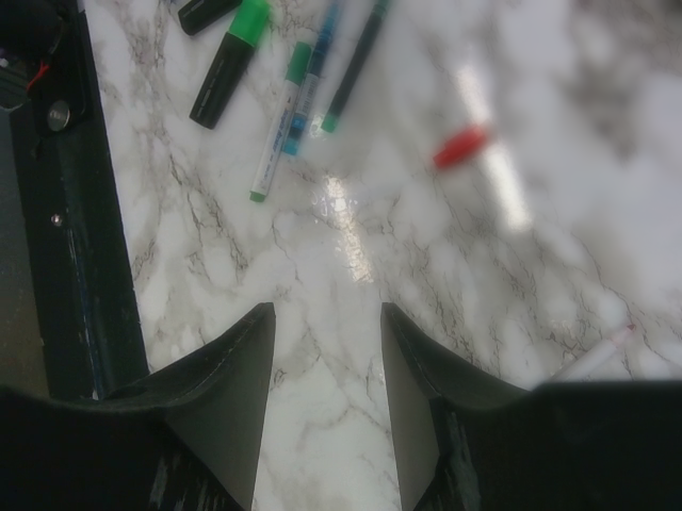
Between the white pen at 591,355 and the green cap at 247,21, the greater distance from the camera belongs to the green cap.
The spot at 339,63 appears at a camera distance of 0.30m.
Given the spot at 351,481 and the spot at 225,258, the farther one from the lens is the spot at 225,258.
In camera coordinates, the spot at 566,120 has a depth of 0.25m.
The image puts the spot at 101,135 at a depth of 0.39m.
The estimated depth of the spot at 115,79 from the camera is 0.39m.
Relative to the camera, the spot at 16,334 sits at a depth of 0.41m.
